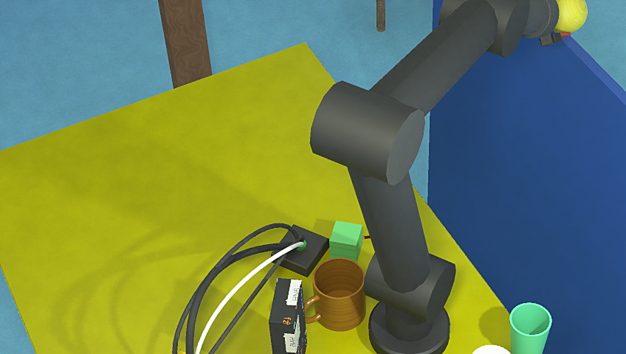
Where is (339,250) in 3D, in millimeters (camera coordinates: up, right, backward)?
(-128, 47, -2186)

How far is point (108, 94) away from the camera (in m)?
3.921

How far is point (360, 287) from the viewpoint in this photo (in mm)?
2049

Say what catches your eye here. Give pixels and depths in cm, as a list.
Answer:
- box [288, 318]: 191.5 cm

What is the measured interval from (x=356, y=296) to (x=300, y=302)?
0.115 metres

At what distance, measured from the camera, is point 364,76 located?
392.0cm

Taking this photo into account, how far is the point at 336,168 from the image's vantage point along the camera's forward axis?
2.357 meters

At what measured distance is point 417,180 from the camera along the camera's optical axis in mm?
3609

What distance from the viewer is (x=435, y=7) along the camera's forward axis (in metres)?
2.714

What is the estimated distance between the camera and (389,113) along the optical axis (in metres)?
1.548

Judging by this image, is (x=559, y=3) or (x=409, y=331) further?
(x=559, y=3)

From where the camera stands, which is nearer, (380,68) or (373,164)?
(373,164)

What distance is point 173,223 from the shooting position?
2283 mm

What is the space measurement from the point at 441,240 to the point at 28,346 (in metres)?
1.465

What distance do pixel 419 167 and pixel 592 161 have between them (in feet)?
4.413

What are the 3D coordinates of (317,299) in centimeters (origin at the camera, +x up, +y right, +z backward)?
(-20.1, 0.7, -205.6)

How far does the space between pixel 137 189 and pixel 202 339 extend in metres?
0.476

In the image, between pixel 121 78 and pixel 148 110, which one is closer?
pixel 148 110
